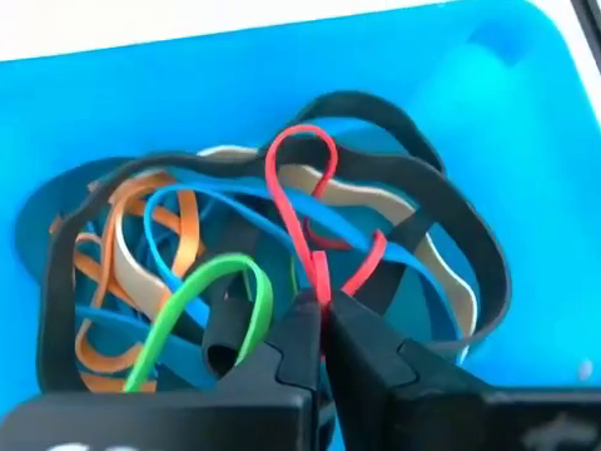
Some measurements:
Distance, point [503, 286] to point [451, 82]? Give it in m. 0.076 m.
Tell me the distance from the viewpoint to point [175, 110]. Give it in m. 0.120 m.
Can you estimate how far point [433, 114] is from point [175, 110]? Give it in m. 0.098 m.
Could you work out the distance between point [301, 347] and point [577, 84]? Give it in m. 0.117 m.
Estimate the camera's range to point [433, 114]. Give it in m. 0.160 m.
